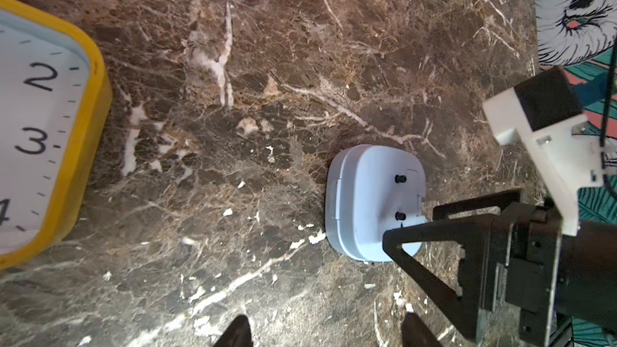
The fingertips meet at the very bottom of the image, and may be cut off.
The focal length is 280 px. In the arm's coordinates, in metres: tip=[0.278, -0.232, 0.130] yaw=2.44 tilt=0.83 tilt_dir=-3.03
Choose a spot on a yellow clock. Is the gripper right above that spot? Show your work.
Yellow clock: at (3, 137)
Where the gripper would land: (223, 266)
Offset right in the picture ≈ -0.098 m
Offset up in the picture ≈ 0.066 m
Picture right, in the arm's axes = (cos(yaw), sin(yaw)) = (cos(2.44), sin(2.44)) = (-0.764, 0.645)
Picture up, in the arm's axes = (-sin(yaw), cos(yaw)) = (-0.645, -0.764)
Move = offset right · picture right + offset up · picture up = -0.098 · (-0.764, 0.645) + 0.066 · (-0.645, -0.764) = (0.032, -0.114) m
Goal = tip + move = (0.278, -0.232) + (0.032, -0.114) = (0.310, -0.346) m
Length of the move = √(0.032² + (-0.114)²) = 0.118 m
Lined up (within 0.02 m)? 0.118 ≥ 0.02, so no
